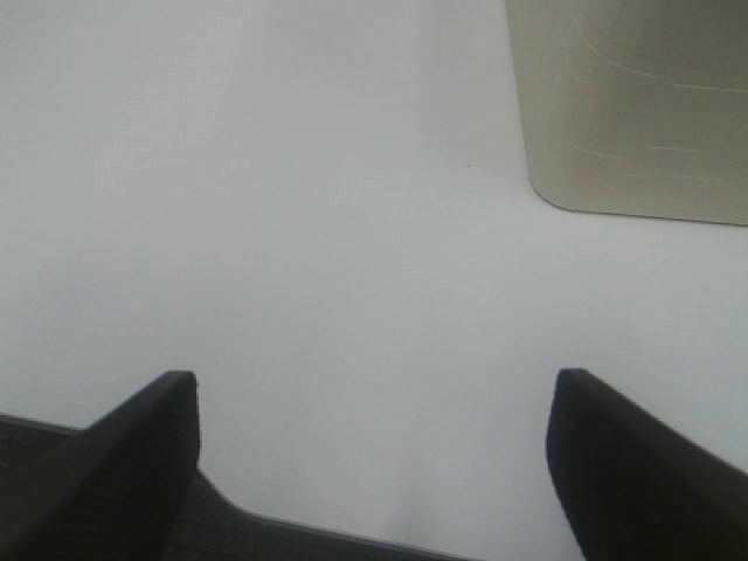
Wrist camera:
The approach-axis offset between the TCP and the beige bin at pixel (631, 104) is 24.0 cm.
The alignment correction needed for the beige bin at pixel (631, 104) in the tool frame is 15.1 cm right and 3.5 cm up.
